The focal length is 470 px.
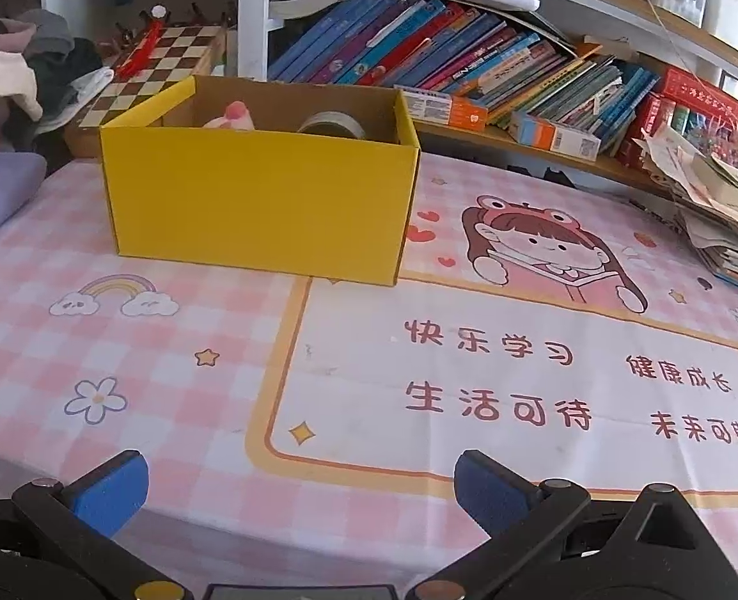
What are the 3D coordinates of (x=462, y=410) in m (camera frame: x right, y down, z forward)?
(0.060, 0.068, 0.294)

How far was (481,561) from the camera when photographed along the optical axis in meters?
0.062

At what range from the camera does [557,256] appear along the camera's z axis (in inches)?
19.12

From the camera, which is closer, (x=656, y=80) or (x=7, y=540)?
(x=7, y=540)

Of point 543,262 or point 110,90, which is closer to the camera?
point 543,262

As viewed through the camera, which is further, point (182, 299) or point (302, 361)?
point (182, 299)

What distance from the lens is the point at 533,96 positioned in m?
0.697

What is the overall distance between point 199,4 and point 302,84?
556 millimetres

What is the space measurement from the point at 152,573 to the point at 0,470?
250mm

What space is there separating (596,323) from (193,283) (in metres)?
0.347

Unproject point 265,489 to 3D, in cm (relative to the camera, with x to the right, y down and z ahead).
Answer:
(-5.2, 9.7, 22.8)

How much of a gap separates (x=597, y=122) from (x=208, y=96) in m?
0.614

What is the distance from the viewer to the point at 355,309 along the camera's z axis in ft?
1.176

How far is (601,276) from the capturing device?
47.2 centimetres

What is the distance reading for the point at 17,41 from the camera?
1.569 ft

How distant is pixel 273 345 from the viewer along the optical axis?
31.4cm

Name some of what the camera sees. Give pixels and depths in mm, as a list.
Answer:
- tape (330, 123): 466 mm
- toy (233, 114): 462 mm

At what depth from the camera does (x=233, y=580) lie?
217 mm
